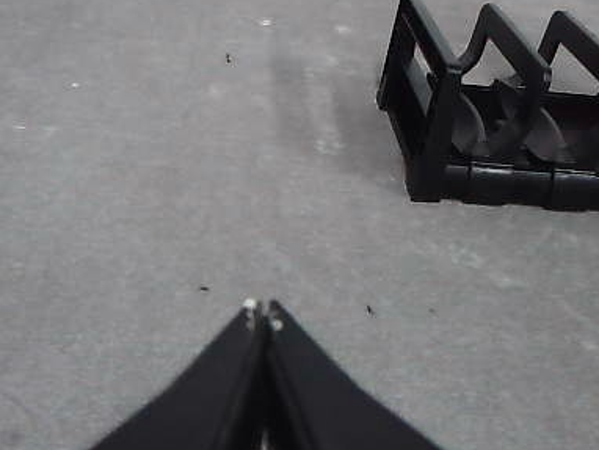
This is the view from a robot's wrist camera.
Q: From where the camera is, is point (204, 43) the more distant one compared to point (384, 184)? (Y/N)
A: Y
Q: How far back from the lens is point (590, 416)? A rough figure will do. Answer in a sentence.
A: Looking through the camera, point (590, 416) is about 287 millimetres away.
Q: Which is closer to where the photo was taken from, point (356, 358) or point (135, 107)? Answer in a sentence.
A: Between point (356, 358) and point (135, 107), the one that comes first in depth is point (356, 358).
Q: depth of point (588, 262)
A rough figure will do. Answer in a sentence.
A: The camera is separated from point (588, 262) by 367 millimetres.
